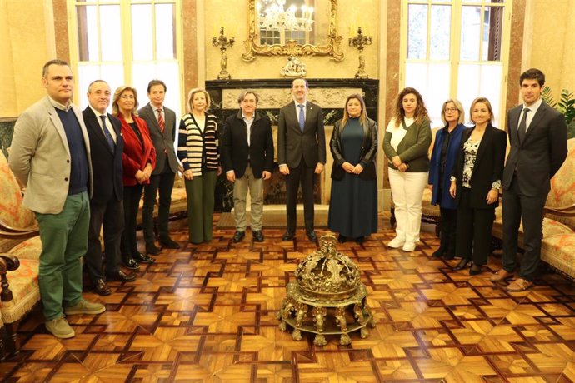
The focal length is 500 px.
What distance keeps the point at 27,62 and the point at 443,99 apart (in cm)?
528

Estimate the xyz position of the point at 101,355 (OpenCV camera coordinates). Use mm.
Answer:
(-1006, 885, 2693)

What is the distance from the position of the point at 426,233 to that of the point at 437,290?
1.71m

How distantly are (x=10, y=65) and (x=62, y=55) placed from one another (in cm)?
63

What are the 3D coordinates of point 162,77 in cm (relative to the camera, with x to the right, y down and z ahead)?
(-160, -145, 635)

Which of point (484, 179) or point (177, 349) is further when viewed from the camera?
point (484, 179)

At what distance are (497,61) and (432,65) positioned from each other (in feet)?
2.77

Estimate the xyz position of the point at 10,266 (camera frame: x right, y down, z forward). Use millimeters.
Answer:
(-1435, 391, 2582)

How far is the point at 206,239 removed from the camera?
4.90 metres

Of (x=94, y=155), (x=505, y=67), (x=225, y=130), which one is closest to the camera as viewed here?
(x=94, y=155)

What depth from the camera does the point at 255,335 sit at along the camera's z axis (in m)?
2.94

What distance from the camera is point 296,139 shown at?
4.78 m

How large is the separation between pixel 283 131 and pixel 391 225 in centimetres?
172

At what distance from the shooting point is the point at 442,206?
430 centimetres

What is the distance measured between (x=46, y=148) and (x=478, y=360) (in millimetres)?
2601

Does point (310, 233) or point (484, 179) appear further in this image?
point (310, 233)

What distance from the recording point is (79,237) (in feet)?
10.1

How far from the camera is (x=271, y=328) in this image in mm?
3025

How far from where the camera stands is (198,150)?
4590mm

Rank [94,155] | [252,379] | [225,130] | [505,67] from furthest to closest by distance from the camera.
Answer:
1. [505,67]
2. [225,130]
3. [94,155]
4. [252,379]

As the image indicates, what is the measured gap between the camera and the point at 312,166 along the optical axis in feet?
15.9

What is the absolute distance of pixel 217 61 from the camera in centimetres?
623
